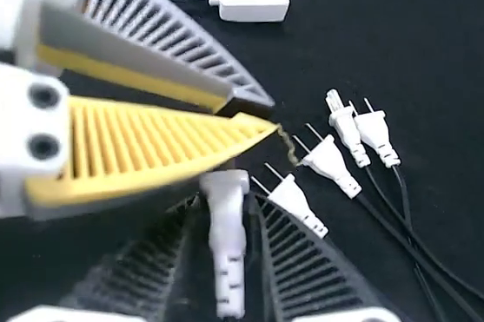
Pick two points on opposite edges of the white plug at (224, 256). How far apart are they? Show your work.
Real size ≈ 4.4 cm
Opposite edges: (224, 171), (224, 317)
Size in the image = 317 − 171 = 146 px
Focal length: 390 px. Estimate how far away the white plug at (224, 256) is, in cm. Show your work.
Depth = focal length × real size / size in the image = 390 × 4.4 / 146 = 11.8 cm
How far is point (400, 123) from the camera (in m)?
0.27
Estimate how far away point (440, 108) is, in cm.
27.9
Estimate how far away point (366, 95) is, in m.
0.27
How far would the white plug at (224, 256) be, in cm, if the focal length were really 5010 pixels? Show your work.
Depth = focal length × real size / size in the image = 5010 × 4.4 / 146 = 151.0 cm
